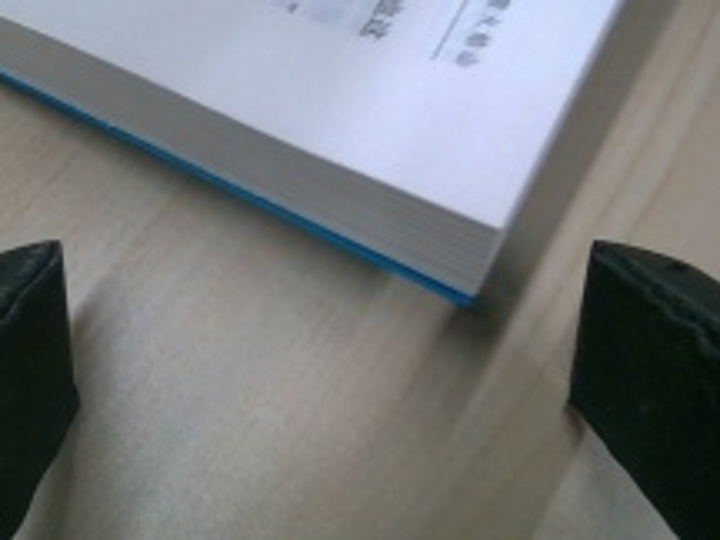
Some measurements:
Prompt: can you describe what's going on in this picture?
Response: a thick book with printed white pages and a blue cover edge lies on a light wood-look surface, with one corner pointing toward the camera. two dark gripper fingers show at the left and right edges, and nothing is held between them.

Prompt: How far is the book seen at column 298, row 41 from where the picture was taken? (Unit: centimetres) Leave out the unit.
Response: 10.9

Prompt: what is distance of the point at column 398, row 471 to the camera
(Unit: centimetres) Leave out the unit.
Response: 10.7

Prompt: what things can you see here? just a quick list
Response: a book, a wood-look surface, two dark gripper fingers

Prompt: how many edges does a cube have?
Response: 12 edges

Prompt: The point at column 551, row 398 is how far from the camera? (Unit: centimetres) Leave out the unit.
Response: 11.6

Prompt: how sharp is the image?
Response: pretty soft and blurry

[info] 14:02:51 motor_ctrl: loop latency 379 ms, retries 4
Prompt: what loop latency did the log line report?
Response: 379 ms

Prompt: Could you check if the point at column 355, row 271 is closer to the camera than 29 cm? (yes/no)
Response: yes

